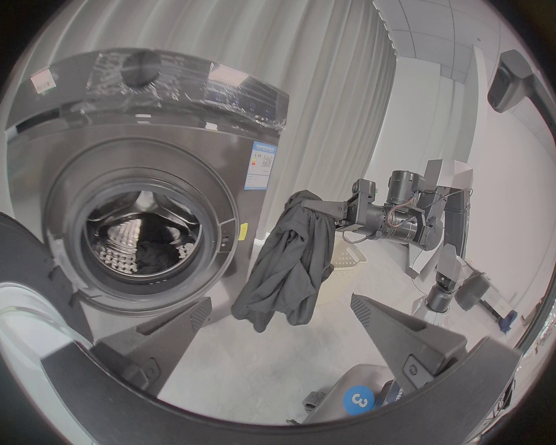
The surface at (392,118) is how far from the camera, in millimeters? About 1594 mm
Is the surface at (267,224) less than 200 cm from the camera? Yes
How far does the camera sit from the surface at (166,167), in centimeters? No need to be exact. About 21 cm
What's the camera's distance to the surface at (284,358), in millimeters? About 498 mm
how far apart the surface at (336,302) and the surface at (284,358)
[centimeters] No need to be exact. About 48 cm
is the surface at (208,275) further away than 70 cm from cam No
